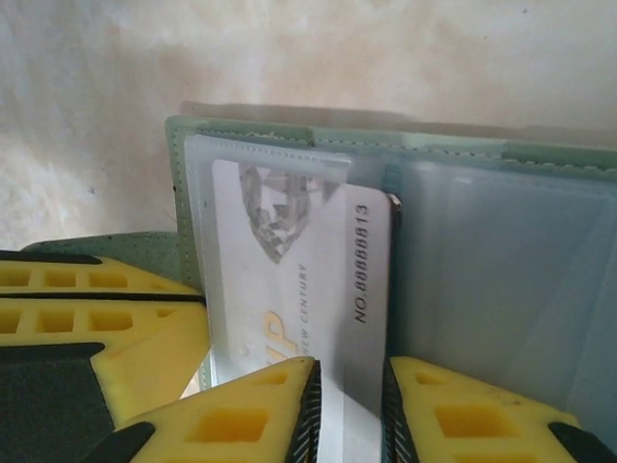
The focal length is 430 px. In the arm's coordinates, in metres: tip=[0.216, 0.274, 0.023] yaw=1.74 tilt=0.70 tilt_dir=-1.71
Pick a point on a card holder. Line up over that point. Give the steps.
Card holder: at (548, 270)
Spot straight below the gripper: (354, 376)
Error right in the picture ≈ 0.035 m
Error up in the picture ≈ 0.032 m
Picture right, in the arm's axes = (cos(yaw), sin(yaw)) = (cos(1.74), sin(1.74)) = (-0.168, 0.986)
Picture up, in the arm's axes = (-sin(yaw), cos(yaw)) = (-0.986, -0.168)
Move = error right × picture right + error up × picture up = 0.035 × (-0.168, 0.986) + 0.032 × (-0.986, -0.168) = (-0.037, 0.029) m
New position = tip + move = (0.216, 0.274) + (-0.037, 0.029) = (0.179, 0.303) m
Distance to move = √((-0.037)² + 0.029²) = 0.047 m
Lined up already (within 0.02 m)? 0.047 ≥ 0.02, so no
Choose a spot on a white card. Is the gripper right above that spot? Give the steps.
White card: at (304, 242)
Spot straight below the gripper: (354, 376)
Error right in the picture ≈ -0.013 m
Error up in the picture ≈ 0.029 m
Picture right, in the arm's axes = (cos(yaw), sin(yaw)) = (cos(1.74), sin(1.74)) = (-0.168, 0.986)
Picture up, in the arm's axes = (-sin(yaw), cos(yaw)) = (-0.986, -0.168)
Move = error right × picture right + error up × picture up = -0.013 × (-0.168, 0.986) + 0.029 × (-0.986, -0.168) = (-0.026, -0.018) m
New position = tip + move = (0.216, 0.274) + (-0.026, -0.018) = (0.190, 0.256) m
Distance to move = √((-0.026)² + (-0.018)²) = 0.032 m
Lined up (within 0.02 m)? 0.032 ≥ 0.02, so no
